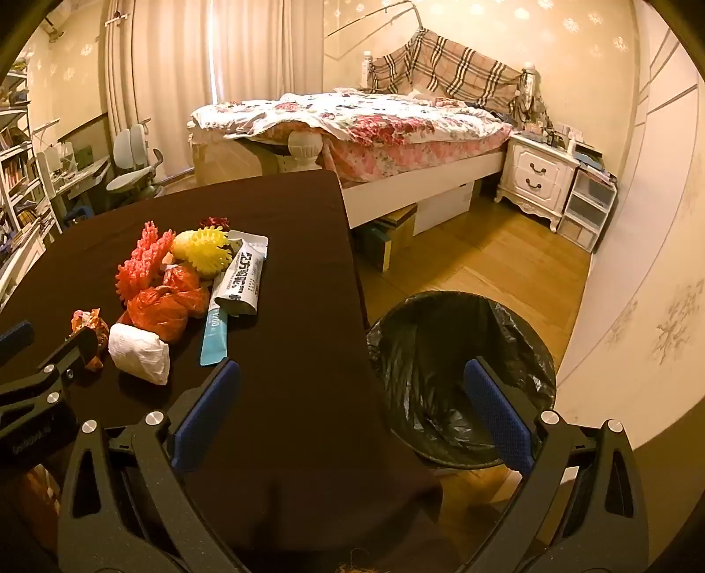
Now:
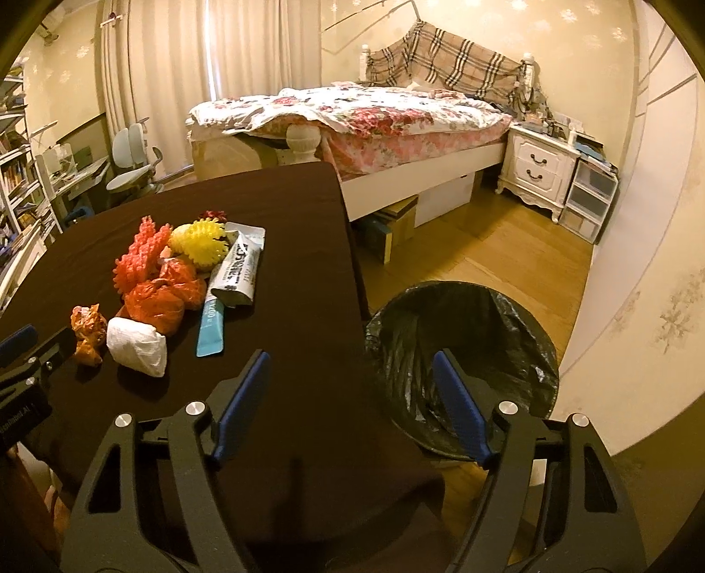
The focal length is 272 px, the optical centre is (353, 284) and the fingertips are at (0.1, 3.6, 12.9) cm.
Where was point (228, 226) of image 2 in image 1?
[232, 234]
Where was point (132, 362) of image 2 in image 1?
[135, 369]
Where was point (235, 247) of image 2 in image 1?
[239, 256]
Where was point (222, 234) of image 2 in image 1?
[226, 242]
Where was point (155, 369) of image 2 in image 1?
[158, 377]
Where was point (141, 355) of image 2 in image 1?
[144, 363]
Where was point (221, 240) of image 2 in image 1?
[225, 249]
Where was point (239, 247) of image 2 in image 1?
[243, 255]
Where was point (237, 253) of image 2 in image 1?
[241, 262]
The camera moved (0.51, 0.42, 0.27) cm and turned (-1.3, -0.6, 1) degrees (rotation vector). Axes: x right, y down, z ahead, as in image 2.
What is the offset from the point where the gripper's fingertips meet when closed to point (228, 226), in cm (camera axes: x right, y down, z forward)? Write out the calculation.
Match in image 1: (232, 234)
Lens distortion: small
Corrected for the turn = (232, 234) rotated by (1.3, 0.6, -1) degrees = (234, 230)
Parallax in x = 234 - 228 = 6 px, too small to triangulate
Estimated depth ≈ 24.0 cm
Right of the camera ≈ -12.1 cm
Down from the camera ≈ -5.6 cm
Offset = (right, down, depth) - fingertips = (-12.1, -5.6, 24.0) - (0.1, 3.6, 12.9) = (-12.2, -9.2, 11.1) cm
Between the fingers? no
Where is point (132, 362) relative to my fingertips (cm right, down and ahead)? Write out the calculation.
Match in image 1: (135, 369)
Lens distortion: too large to triangulate
Estimated depth ≈ 13.8 cm
Right of the camera ≈ -15.5 cm
Down from the camera ≈ 5.5 cm
Offset = (right, down, depth) - fingertips = (-15.5, 5.5, 13.8) - (0.1, 3.6, 12.9) = (-15.6, 1.9, 0.9) cm
Between the fingers? no
